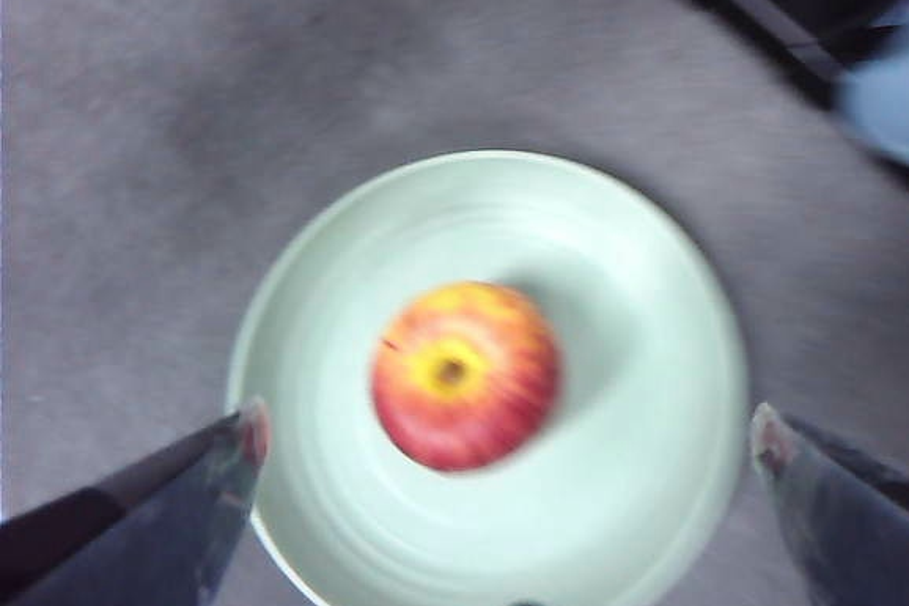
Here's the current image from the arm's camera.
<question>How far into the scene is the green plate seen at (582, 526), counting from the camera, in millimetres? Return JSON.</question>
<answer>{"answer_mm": 285}</answer>
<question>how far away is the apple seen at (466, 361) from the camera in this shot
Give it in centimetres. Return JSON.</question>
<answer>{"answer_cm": 23.0}</answer>
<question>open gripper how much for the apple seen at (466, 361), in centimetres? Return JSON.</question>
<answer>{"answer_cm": 6.5}</answer>
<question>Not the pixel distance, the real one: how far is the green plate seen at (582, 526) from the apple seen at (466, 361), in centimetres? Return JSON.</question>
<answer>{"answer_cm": 10.0}</answer>
